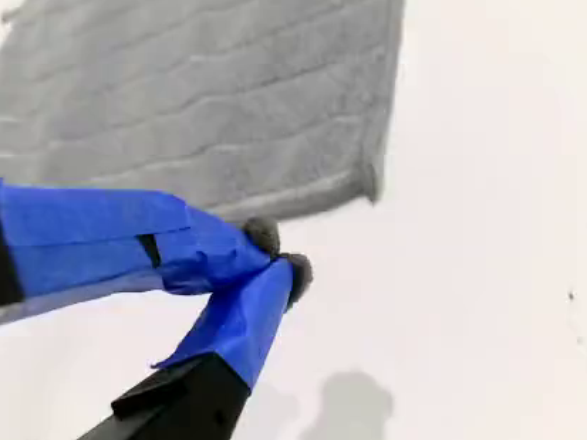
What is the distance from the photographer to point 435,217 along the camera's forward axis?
0.189m

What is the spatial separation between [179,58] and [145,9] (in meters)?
0.061

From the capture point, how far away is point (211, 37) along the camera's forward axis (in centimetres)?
30.0

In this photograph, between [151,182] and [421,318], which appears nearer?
[421,318]

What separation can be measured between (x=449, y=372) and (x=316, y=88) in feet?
0.398

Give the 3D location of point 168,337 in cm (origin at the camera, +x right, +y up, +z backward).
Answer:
(-4.5, -4.3, -23.9)

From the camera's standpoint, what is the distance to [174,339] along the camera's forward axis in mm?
237

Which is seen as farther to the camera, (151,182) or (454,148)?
(151,182)

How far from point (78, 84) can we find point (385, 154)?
8.70 inches

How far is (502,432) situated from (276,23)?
0.624 ft

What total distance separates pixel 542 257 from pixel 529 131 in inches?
1.54

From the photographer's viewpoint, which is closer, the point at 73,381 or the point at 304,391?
the point at 304,391

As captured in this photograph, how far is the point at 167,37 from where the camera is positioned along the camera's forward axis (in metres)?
0.323

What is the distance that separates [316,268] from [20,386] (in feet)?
0.489

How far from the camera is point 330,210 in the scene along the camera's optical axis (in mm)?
216

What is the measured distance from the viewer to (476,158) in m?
0.188

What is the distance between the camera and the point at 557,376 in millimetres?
151

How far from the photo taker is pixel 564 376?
15.0 cm

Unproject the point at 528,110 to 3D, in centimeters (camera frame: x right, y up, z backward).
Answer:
(6.8, 3.2, -18.3)

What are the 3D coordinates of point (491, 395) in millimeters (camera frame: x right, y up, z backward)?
(49, -44, -159)

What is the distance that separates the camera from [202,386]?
0.099m
